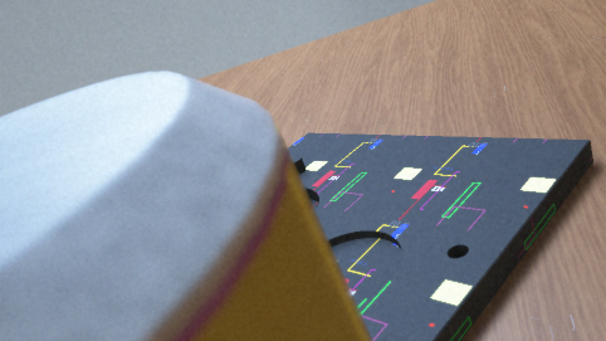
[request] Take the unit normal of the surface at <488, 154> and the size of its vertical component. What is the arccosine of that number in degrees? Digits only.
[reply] 0
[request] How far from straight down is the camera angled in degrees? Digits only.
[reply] 67
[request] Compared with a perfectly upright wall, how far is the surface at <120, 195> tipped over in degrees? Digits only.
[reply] 45
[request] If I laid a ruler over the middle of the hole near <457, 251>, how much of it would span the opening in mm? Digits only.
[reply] 8
